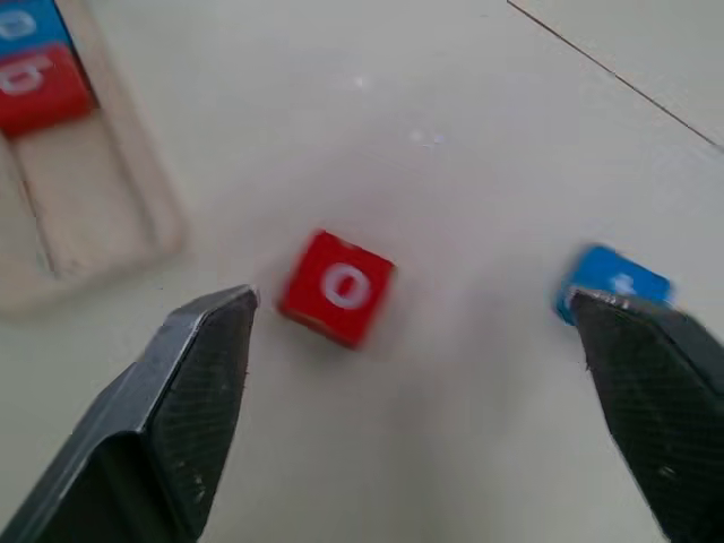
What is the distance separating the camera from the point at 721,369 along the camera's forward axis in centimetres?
6.3

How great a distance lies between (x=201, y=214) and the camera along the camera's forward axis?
0.521 ft

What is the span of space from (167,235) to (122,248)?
1.5 centimetres

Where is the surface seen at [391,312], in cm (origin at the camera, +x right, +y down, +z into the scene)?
(1.2, 1.4, 14.9)

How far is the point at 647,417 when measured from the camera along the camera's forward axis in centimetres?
7.5

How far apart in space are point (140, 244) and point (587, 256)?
159 millimetres

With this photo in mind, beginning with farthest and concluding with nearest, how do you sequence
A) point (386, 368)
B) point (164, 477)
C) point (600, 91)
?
point (600, 91) > point (386, 368) > point (164, 477)

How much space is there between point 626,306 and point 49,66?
20.2 centimetres

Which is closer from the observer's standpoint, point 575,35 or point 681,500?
point 681,500

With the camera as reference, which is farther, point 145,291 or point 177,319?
point 145,291

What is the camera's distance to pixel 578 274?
6.22 inches

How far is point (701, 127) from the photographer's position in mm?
210

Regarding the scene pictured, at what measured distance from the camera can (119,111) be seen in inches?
6.78

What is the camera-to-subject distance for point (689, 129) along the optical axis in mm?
208

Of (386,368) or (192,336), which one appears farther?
(386,368)

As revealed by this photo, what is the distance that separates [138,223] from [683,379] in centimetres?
15.6

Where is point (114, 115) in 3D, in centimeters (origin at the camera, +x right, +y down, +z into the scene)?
(-9.3, -6.0, 17.1)

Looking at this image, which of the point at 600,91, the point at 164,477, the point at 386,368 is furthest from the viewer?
the point at 600,91

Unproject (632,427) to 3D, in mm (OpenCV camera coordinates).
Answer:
(49, 28, 78)

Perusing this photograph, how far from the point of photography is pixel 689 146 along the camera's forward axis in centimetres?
20.3

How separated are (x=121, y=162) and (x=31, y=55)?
5.5cm

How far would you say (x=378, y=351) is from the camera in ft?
0.467

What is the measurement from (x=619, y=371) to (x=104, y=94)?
19.6 cm
